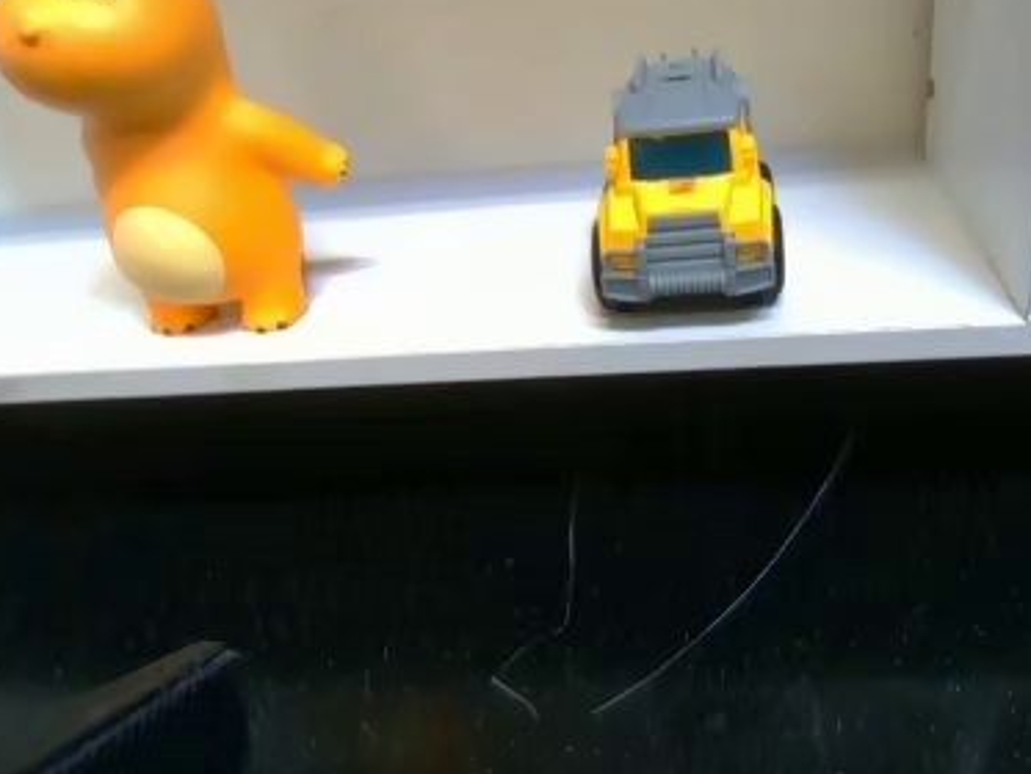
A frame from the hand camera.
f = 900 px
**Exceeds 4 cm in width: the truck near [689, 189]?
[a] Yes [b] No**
a

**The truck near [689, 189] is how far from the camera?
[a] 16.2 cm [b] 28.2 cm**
b

